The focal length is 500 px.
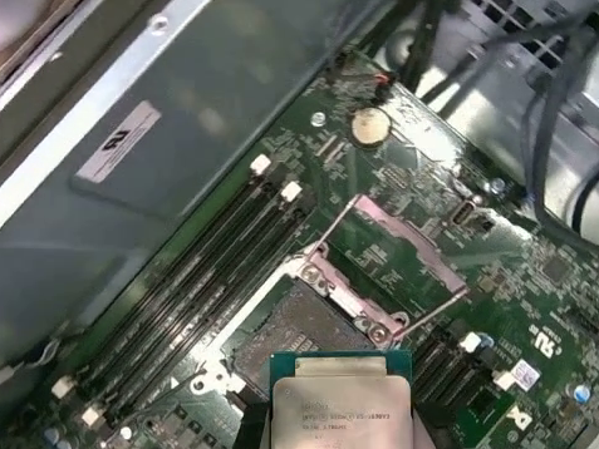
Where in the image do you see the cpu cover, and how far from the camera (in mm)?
(426,250), 258 mm

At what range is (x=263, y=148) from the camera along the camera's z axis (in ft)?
0.877

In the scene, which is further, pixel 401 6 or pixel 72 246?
pixel 401 6

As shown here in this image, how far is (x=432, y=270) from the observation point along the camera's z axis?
10.09 inches

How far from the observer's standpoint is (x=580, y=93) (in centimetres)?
18.2

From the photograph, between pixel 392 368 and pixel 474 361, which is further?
pixel 474 361

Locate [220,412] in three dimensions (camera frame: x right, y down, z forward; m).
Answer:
(-0.041, 0.097, 0.255)

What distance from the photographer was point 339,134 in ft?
0.873

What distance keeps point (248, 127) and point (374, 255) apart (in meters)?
0.092

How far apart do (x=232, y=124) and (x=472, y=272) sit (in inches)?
5.61

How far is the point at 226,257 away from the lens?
0.262 metres

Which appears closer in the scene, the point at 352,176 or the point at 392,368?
the point at 392,368

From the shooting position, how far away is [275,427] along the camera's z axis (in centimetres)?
15.1

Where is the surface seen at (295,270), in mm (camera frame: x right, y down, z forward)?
(-2, 24, 257)

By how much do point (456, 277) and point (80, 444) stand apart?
0.213 metres

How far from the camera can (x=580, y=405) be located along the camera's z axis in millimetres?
249

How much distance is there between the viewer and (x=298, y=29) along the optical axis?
0.209m

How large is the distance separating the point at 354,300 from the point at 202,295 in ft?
0.258
